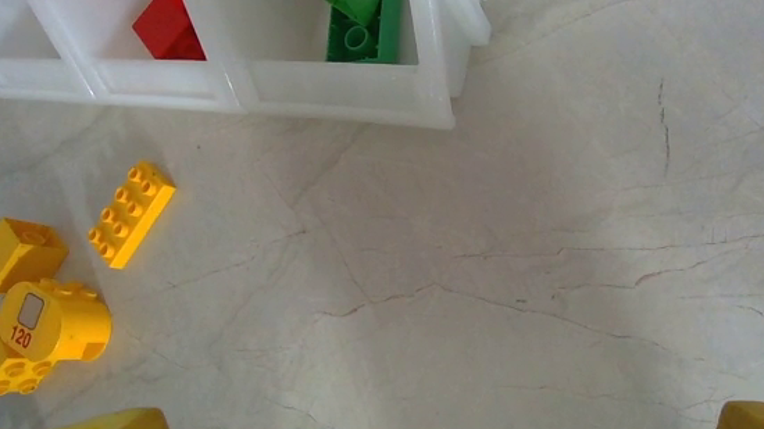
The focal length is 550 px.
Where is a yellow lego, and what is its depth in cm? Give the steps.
Location: (125, 224)
Opposite edges: (102, 256), (158, 171)
Apparent size = √((158 − 102)² + (256 − 171)²) = 102 px
True size ≈ 6.5 cm
Depth = focal length × true size ÷ apparent size = 550 × 6.5 ÷ 102 = 35.0 cm
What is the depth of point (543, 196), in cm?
24.9
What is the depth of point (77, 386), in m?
0.341
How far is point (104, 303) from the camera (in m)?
0.346
